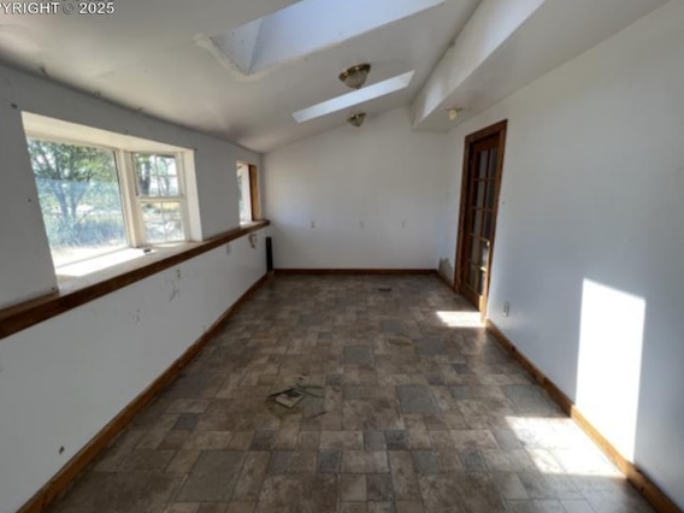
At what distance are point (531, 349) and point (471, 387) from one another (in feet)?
2.06

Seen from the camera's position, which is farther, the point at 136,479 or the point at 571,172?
the point at 571,172

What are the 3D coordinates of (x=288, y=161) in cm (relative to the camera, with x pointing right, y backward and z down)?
(-84, -531, -150)

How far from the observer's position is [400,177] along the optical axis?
531cm

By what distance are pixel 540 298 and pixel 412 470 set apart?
163 centimetres

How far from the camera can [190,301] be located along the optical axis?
295cm

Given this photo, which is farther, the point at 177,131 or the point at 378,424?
the point at 177,131

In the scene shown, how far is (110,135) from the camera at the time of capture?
2.24 metres

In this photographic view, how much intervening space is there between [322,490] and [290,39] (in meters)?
2.50

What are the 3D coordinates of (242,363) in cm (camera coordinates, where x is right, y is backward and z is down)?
(-84, -282, 91)

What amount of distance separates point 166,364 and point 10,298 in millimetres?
1276

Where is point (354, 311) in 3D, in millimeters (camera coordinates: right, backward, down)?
(159, -3964, 660)

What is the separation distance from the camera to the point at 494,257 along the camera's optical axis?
3.37m

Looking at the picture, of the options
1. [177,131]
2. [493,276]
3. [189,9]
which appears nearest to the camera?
[189,9]

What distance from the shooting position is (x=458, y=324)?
356cm

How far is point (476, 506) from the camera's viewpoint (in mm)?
1496

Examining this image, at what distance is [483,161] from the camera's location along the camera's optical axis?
13.0 feet

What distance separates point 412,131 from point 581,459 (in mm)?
4560

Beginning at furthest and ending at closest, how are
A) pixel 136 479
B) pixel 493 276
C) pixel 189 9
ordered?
pixel 493 276, pixel 136 479, pixel 189 9

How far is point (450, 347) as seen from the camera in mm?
3040

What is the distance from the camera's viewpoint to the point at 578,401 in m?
2.02

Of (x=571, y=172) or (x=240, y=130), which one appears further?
(x=240, y=130)

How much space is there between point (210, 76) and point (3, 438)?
201 cm
